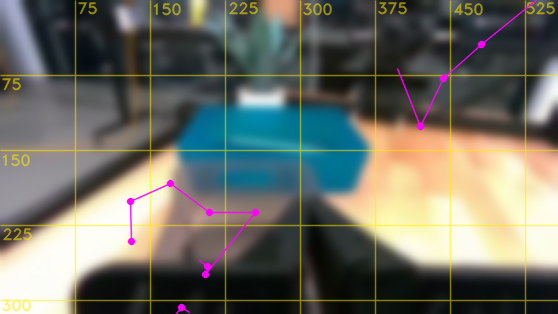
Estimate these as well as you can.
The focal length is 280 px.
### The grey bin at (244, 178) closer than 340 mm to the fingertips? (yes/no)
Yes

